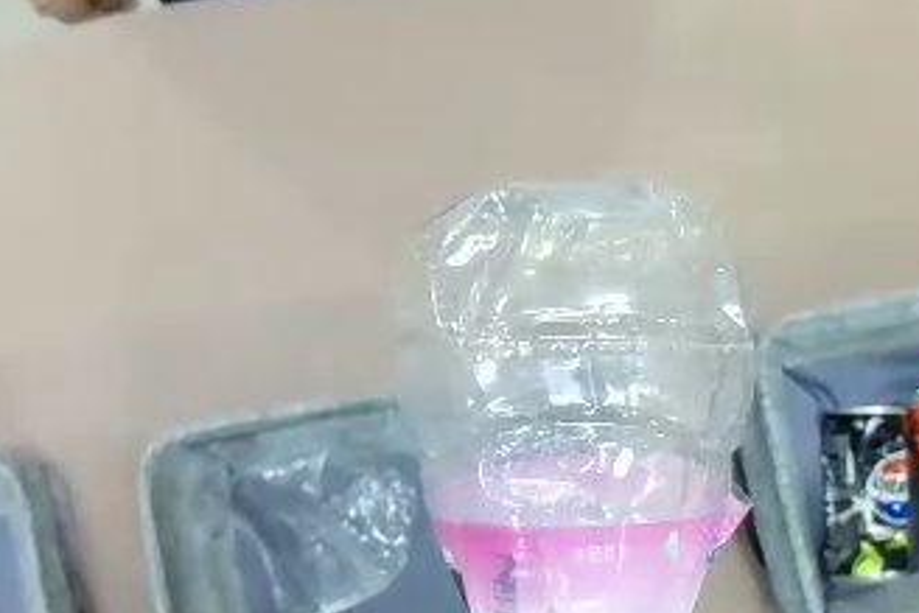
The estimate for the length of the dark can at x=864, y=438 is 111 mm.
